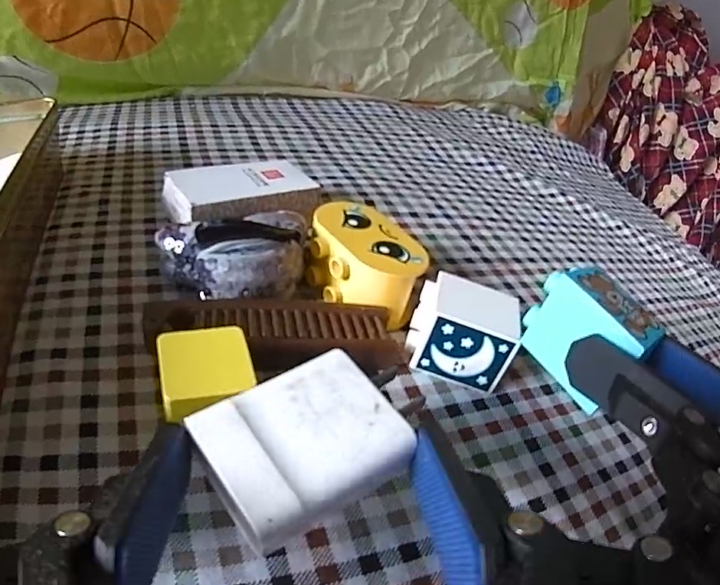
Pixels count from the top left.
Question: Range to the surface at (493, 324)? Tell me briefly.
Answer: Looks like 17.8 centimetres.

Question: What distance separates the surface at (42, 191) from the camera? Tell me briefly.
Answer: Somewhere near 20.2 centimetres.

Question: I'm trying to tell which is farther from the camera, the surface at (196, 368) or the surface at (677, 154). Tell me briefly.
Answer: The surface at (677, 154), by depth.

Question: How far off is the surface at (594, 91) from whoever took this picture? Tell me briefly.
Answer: Depth: 65.8 centimetres.

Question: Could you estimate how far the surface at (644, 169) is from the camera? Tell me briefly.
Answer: I'd estimate 67.4 centimetres.

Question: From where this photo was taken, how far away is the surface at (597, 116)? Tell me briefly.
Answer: Roughly 69.5 centimetres.

